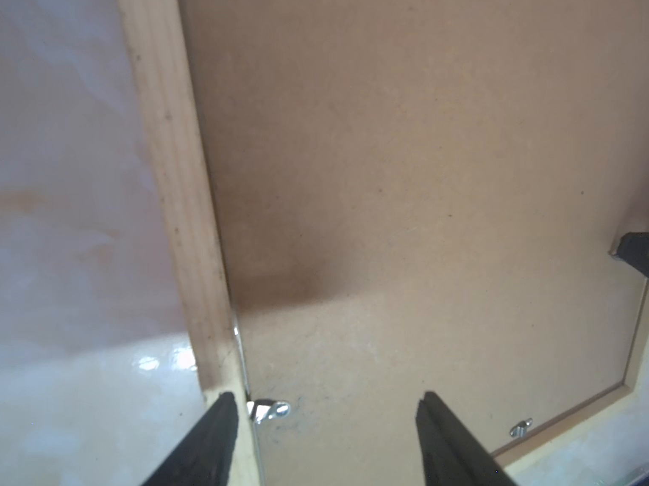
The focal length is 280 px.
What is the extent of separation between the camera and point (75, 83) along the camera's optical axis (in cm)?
9.0

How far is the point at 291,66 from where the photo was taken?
0.102m

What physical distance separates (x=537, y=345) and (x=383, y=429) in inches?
4.75

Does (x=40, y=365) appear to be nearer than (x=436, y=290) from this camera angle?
Yes

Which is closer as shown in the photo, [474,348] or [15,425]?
[15,425]

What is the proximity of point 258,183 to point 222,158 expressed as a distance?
0.015m

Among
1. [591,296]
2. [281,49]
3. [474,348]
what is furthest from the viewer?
[591,296]

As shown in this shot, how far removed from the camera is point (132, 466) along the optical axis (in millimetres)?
122

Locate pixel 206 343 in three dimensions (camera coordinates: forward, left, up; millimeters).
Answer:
(107, 44, -35)

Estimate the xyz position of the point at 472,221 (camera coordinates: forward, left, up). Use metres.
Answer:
(0.147, -0.076, 0.010)

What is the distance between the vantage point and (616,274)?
0.693 ft

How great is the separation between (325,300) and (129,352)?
3.17 inches

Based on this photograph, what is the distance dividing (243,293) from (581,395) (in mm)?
289

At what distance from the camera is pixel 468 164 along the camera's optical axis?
138 millimetres

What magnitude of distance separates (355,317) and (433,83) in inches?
4.07

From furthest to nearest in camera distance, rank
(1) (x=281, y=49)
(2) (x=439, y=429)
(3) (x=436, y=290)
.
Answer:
(3) (x=436, y=290)
(1) (x=281, y=49)
(2) (x=439, y=429)

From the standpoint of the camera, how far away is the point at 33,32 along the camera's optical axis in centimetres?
8.4

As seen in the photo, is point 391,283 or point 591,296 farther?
point 591,296

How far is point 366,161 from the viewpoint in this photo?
0.393ft

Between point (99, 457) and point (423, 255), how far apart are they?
163 millimetres

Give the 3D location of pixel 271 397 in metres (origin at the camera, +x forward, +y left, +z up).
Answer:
(0.131, 0.025, -0.067)

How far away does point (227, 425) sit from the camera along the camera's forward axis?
0.084 metres

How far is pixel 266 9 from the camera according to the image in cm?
9.6
